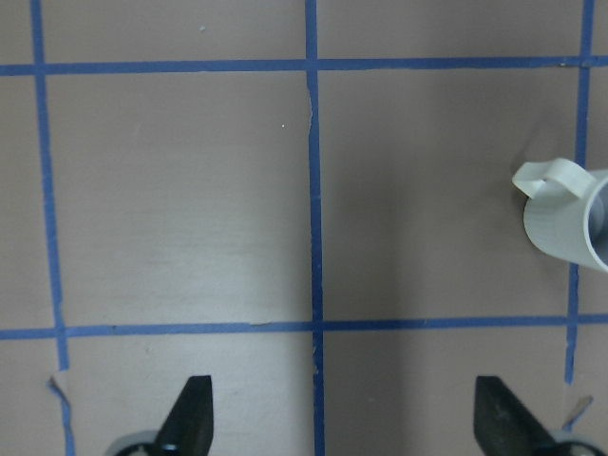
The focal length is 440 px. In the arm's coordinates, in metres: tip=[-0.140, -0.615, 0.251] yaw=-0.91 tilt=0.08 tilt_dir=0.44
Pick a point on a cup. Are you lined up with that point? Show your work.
Cup: pixel (566, 206)
Going straight down, the gripper lands at: (317, 282)
Error right in the picture ≈ 0.187 m
Error up in the picture ≈ 0.066 m
Picture right, in the arm's axes = (cos(yaw), sin(yaw)) = (cos(-0.91), sin(-0.91)) = (0.614, -0.790)
Picture up, in the arm's axes = (-sin(yaw), cos(yaw)) = (0.790, 0.614)
Move = error right · picture right + error up · picture up = 0.187 · (0.614, -0.790) + 0.066 · (0.790, 0.614) = (0.167, -0.107) m
New position = tip + move = (-0.140, -0.615) + (0.167, -0.107) = (0.027, -0.722) m
Distance to move = √(0.167² + (-0.107)²) = 0.198 m
Lined up (within 0.02 m)? 0.198 ≥ 0.02, so no
